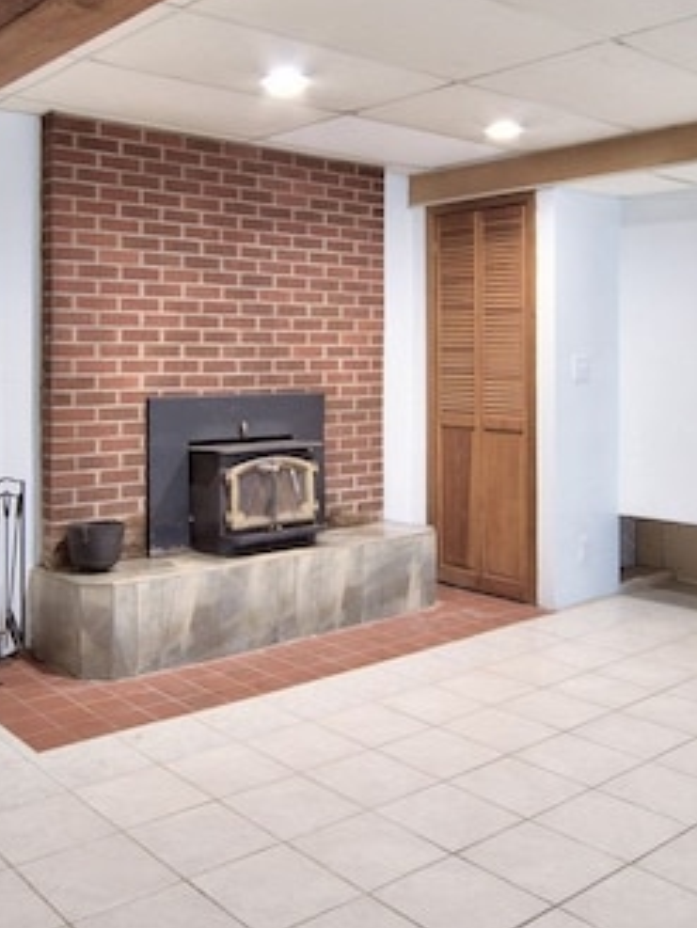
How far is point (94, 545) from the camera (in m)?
4.26
